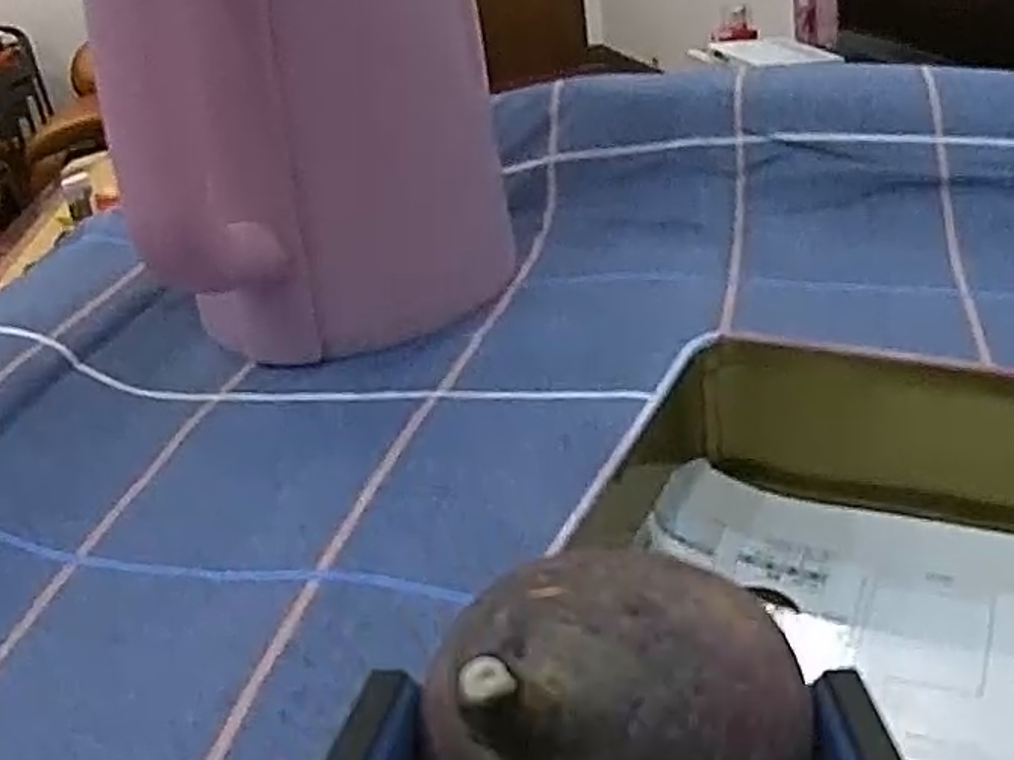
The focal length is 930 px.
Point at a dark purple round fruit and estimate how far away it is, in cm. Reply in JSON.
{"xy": [618, 722], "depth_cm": 9.4}
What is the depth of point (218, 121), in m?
0.277
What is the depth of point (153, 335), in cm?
34.4
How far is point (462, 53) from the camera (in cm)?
32.4
